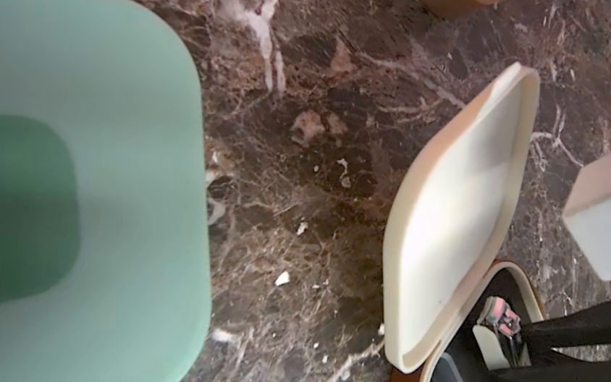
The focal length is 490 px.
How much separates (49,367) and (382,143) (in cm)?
15.1

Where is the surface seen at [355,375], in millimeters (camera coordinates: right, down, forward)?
(24, 75, 214)

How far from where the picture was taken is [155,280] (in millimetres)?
145

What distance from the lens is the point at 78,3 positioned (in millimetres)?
139

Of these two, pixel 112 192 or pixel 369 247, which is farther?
pixel 369 247

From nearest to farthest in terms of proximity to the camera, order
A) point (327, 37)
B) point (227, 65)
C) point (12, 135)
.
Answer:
point (12, 135) < point (227, 65) < point (327, 37)

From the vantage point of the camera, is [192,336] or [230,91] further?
[230,91]

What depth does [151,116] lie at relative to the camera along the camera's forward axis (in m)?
0.148

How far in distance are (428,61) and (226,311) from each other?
15.6cm

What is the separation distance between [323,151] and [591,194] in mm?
111

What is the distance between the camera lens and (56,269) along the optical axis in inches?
5.28

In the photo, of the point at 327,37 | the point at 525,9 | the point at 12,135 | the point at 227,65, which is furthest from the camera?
the point at 525,9

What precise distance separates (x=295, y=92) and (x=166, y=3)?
55 mm

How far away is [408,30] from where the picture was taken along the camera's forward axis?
245 millimetres

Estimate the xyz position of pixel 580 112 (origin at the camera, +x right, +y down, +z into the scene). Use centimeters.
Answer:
(21.7, -5.8, 34.9)

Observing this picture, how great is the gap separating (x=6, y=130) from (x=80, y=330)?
4.8 cm

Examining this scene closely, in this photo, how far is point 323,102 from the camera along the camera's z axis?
0.213m

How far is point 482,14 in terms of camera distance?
0.930 ft

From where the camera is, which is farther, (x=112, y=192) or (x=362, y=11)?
(x=362, y=11)

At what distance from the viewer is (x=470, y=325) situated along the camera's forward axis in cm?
22.9

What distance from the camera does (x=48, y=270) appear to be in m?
0.133

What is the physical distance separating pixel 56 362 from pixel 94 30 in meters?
0.079

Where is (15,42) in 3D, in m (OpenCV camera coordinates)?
(-0.067, -0.034, 0.132)
